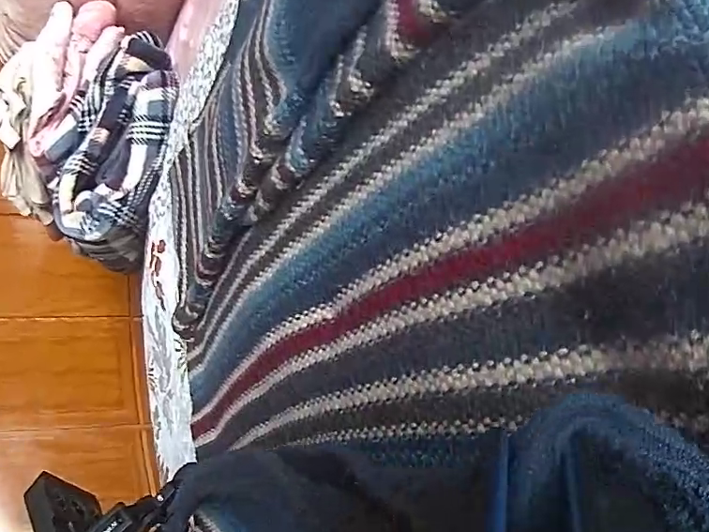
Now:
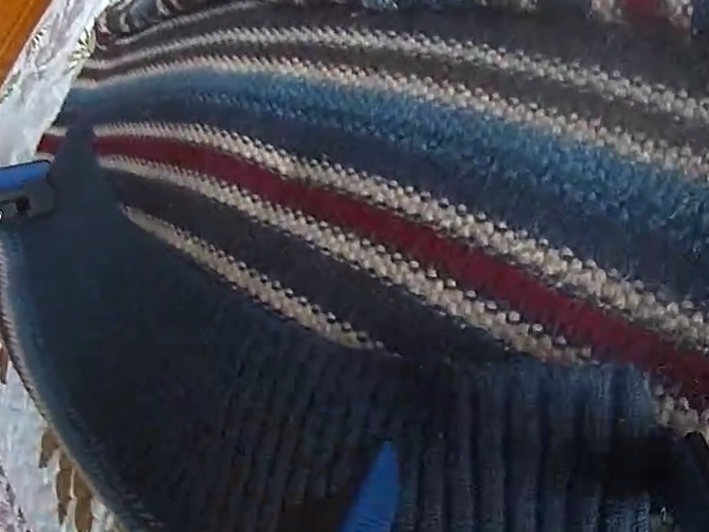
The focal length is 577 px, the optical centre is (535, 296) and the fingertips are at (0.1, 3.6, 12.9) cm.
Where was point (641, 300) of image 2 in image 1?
[529, 206]
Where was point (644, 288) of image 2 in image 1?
[526, 196]
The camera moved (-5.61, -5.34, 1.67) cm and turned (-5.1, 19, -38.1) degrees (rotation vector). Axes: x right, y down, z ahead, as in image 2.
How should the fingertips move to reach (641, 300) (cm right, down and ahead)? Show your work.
Same point in image 1: (529, 206)
Lens distortion: small
With the camera's turn undone = (529, 206) rotated by (5.1, -19, 38.1) degrees = (422, 104)
Shift in x = 422 − 641 = -219 px
Pixels from centre = 422 − 535 = -113 px
Depth = (focal length × move right − pixels from centre × move ahead) / shift = (577 × (-5.61) − (-113) × 1.67) / (-219) = (-3236.97 − (-188.71)) / (-219) = -3048.26 / (-219) = 13.9 cm
Right of the camera = (x − centre x) × depth / focal length = (641 − 535) × 13.9 / 577 = 2.6 cm
Down from the camera = (y − centre y) × depth / focal length = (300 − 296) × 13.9 / 577 = 0.1 cm
From the fingertips = (right, down, depth) − fingertips = (2.6, 0.1, 13.9) − (0.1, 3.6, 12.9) = (2.5, -3.5, 1.0) cm
Between the fingers? no
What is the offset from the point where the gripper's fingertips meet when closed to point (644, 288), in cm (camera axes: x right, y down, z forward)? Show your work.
Same point in image 1: (526, 196)
Lens distortion: small
With the camera's turn undone = (526, 196) rotated by (5.1, -19, 38.1) degrees = (426, 93)
Shift in x = 426 − 644 = -218 px
Pixels from centre = 426 − 535 = -109 px
Depth = (focal length × move right − pixels from centre × move ahead) / shift = (577 × (-5.61) − (-109) × 1.67) / (-218) = (-3236.97 − (-182.03)) / (-218) = -3054.94 / (-218) = 14.0 cm
Right of the camera = (x − centre x) × depth / focal length = (644 − 535) × 14.0 / 577 = 2.6 cm
Down from the camera = (y − centre y) × depth / focal length = (288 − 296) × 14.0 / 577 = -0.2 cm
From the fingertips = (right, down, depth) − fingertips = (2.6, -0.2, 14.0) − (0.1, 3.6, 12.9) = (2.5, -3.8, 1.1) cm
Between the fingers? no
